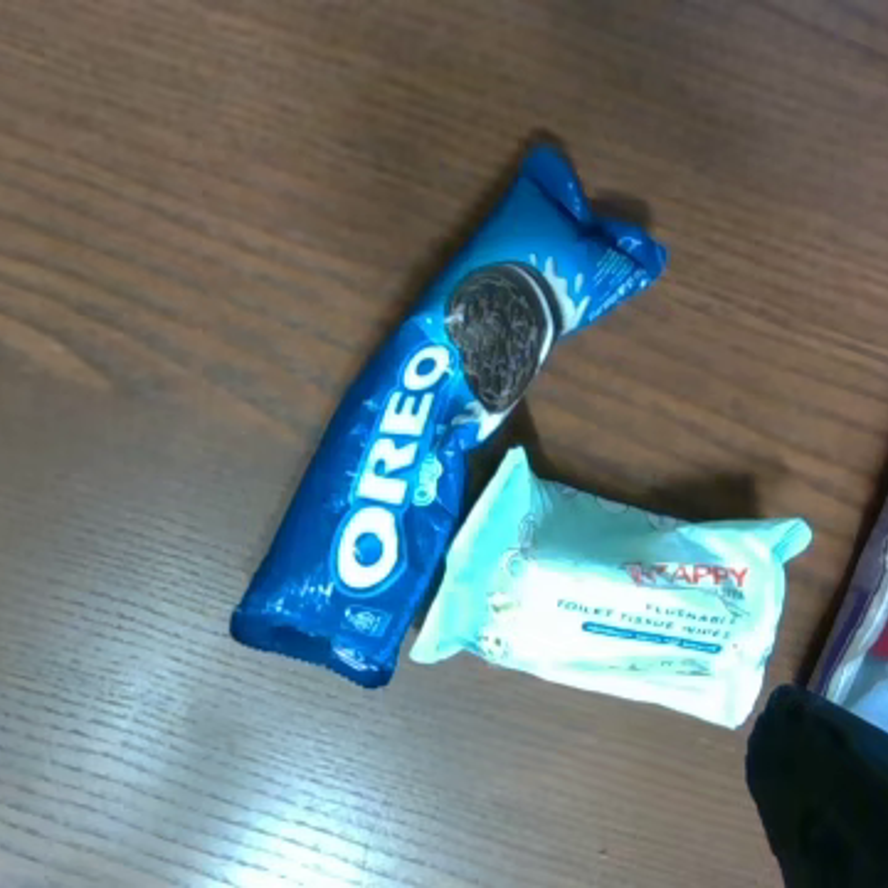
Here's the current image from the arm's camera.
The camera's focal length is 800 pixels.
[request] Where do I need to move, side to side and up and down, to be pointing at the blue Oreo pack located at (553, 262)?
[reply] Right 2.4 in and up 0.4 in.
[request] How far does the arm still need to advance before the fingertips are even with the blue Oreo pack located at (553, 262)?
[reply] 7.5 in.
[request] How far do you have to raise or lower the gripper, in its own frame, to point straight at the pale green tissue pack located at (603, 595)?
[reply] Down 3.4 in.
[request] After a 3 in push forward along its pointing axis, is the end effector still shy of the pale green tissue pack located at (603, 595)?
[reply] Yes.
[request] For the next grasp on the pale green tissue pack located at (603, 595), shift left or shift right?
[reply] Right.
